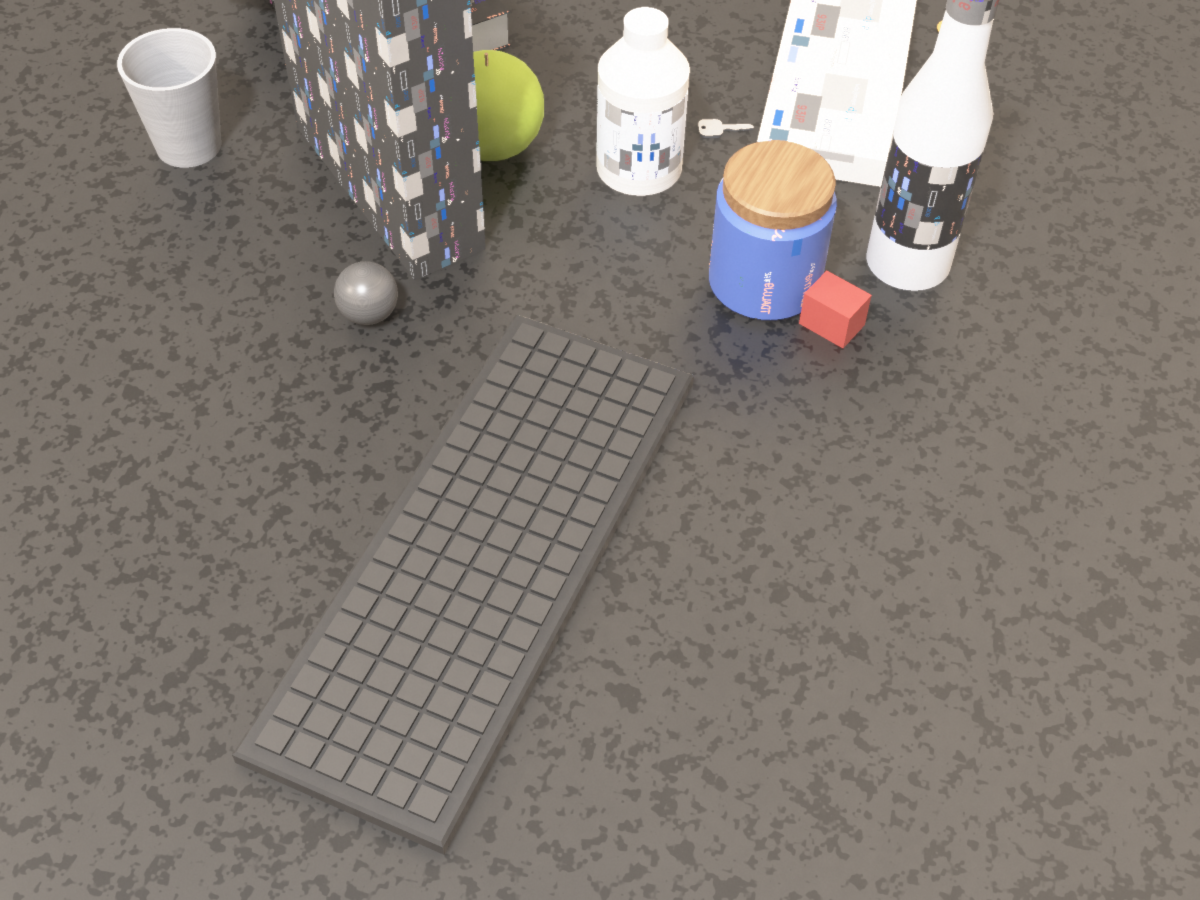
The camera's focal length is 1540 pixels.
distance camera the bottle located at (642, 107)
about 106.8 cm
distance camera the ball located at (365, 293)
about 102.1 cm
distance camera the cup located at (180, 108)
about 109.2 cm
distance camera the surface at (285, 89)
about 119.9 cm
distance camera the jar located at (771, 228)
about 99.0 cm
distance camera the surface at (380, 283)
about 102.5 cm
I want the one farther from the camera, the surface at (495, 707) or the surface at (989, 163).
the surface at (989, 163)
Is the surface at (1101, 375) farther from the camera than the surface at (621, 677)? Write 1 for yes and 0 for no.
1
